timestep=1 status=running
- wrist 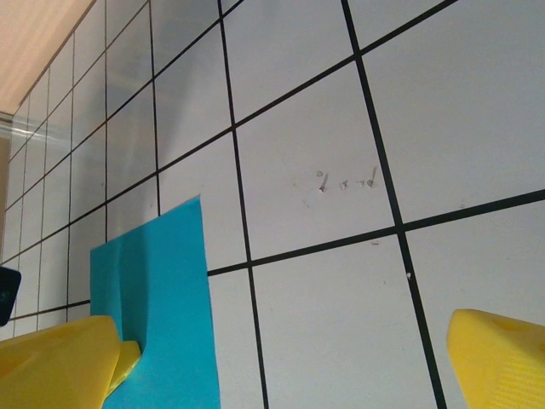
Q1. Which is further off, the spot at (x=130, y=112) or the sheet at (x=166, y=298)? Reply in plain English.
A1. I'd go with the spot at (x=130, y=112).

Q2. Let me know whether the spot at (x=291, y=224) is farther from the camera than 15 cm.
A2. yes

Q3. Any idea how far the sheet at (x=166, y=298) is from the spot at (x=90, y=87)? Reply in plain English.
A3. 31.8 cm or so.

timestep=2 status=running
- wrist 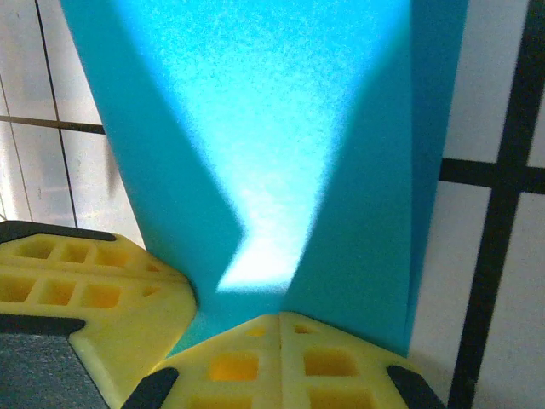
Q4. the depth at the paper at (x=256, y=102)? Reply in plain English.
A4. Depth: 7.0 cm.

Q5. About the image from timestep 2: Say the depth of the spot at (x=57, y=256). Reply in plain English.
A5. Roughly 11.1 cm.

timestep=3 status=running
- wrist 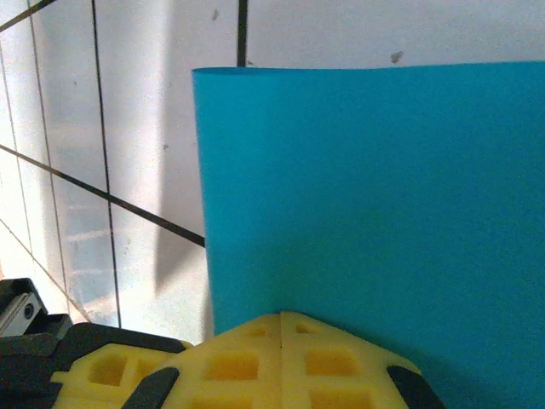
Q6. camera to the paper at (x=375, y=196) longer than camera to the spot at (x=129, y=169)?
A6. no

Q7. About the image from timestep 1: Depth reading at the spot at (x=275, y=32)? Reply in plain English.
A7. I'd say 23.1 cm.

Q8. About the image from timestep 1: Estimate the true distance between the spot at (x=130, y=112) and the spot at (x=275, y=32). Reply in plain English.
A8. Around 19.6 cm, point to point.

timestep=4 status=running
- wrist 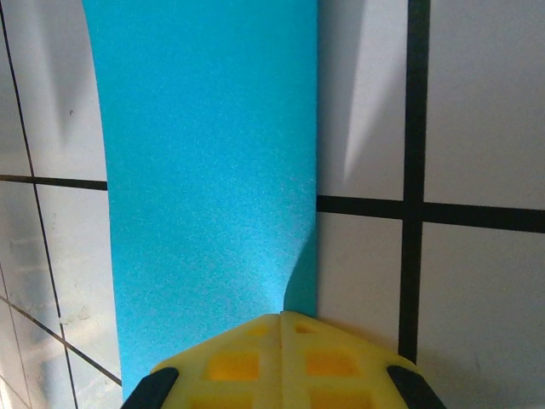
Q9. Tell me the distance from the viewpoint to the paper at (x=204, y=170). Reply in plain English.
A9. 10.0 cm or so.

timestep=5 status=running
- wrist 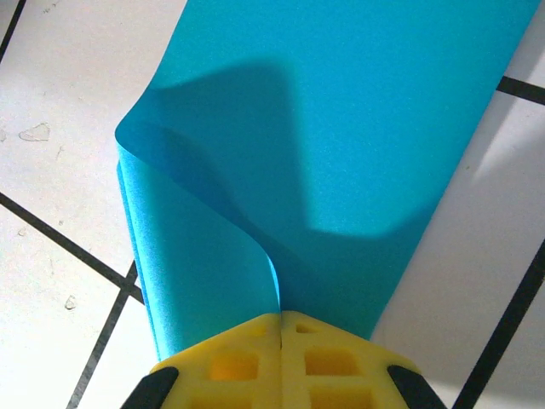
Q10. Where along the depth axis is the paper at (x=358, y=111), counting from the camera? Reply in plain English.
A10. Estimated at 9.2 cm.

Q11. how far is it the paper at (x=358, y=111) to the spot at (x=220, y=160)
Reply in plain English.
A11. My estimate is 4.3 cm.

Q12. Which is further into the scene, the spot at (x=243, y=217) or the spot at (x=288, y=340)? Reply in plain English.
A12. I think the spot at (x=243, y=217).

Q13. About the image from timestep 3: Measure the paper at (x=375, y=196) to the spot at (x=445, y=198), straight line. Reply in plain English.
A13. 1.2 cm

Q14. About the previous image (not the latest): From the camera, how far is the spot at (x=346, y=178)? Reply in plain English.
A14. The camera is 7.5 cm from the spot at (x=346, y=178).

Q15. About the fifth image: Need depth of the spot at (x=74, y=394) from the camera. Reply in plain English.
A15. Roughly 11.6 cm.

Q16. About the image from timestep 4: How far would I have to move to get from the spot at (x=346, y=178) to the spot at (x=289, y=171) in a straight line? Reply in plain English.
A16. Close to 1.5 cm.

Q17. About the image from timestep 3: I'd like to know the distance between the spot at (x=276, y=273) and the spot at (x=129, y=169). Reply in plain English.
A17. About 10.0 cm, straight-line.

